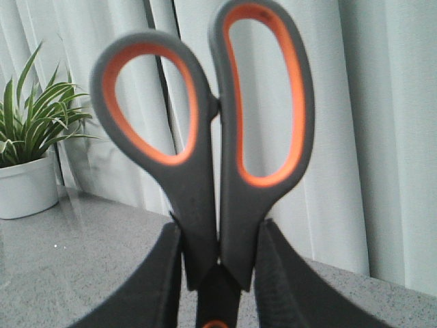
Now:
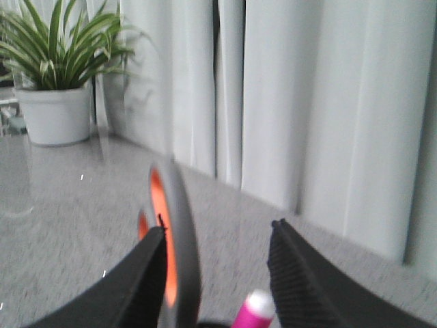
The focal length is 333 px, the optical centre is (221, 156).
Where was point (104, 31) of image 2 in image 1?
[58, 100]
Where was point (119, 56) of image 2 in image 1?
[76, 120]
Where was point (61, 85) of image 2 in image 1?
[23, 157]
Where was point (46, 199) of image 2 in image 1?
[22, 276]
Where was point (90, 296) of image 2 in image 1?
on the gripper
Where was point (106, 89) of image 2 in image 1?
[69, 151]
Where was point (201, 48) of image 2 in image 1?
[153, 104]
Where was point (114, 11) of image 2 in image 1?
[66, 80]
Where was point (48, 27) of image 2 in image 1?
[2, 106]
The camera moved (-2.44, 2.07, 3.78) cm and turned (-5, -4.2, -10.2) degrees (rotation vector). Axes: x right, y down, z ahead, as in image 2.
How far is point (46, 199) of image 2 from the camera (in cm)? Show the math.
In image 1: (22, 276)
Lens distortion: small
Without the rotation = (22, 276) rotated by (5, 4.2, 10.2) degrees = (43, 208)
Shift in y = 208 − 199 = 9 px, too small to triangulate
Depth by eye ≈ 54.0 cm
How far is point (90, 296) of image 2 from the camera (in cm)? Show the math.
In image 1: it moves with the camera, so can't triangulate
Depth by eye ≈ 7.2 cm
